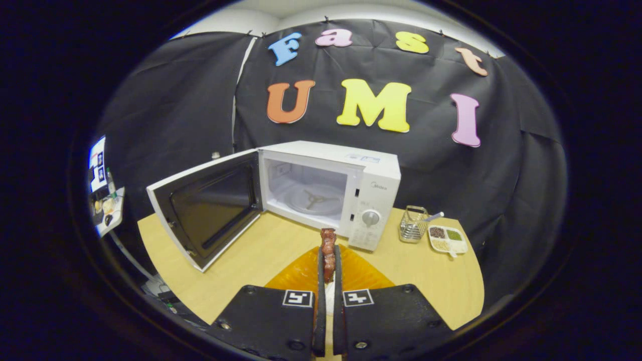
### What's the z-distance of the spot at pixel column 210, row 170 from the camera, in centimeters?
approximately 28.8 cm

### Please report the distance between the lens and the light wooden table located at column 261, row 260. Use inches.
approximately 13.0 in

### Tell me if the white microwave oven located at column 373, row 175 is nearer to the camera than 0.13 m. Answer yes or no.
no

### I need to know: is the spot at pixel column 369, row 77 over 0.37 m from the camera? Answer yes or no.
yes

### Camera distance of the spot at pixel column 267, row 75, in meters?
approximately 0.767 m

